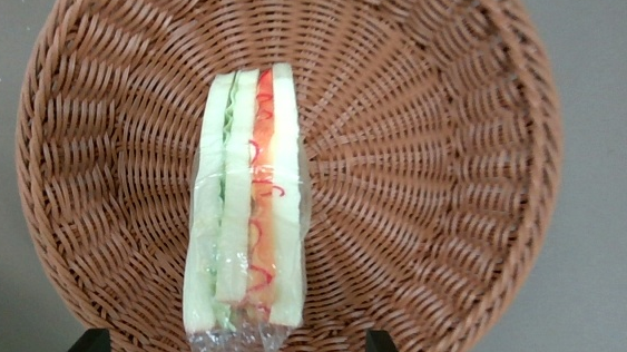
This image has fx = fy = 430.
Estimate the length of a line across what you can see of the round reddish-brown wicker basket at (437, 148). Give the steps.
True size ≈ 29.4 cm
Edge pixels: (17, 170), (559, 170)
Size in the image = 559 − 17 = 542 px
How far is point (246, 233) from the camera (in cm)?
18.5
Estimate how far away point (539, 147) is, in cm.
22.4
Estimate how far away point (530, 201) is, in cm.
22.8
